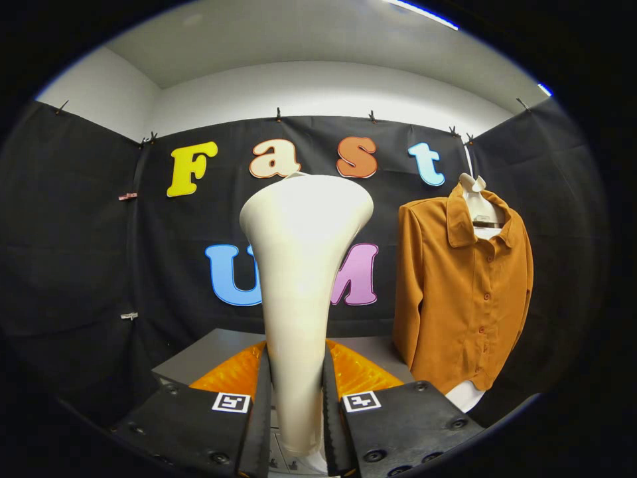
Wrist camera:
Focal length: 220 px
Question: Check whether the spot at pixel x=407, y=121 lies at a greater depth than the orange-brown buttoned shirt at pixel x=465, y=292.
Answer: yes

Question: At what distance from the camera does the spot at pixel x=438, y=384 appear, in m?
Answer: about 0.341 m

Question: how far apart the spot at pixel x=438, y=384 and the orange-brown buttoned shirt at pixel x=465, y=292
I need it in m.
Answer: about 0.264 m

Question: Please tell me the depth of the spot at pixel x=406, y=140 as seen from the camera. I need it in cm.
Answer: about 104.4 cm

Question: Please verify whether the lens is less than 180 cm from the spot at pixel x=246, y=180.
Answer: yes

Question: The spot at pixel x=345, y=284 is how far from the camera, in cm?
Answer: about 93.6 cm

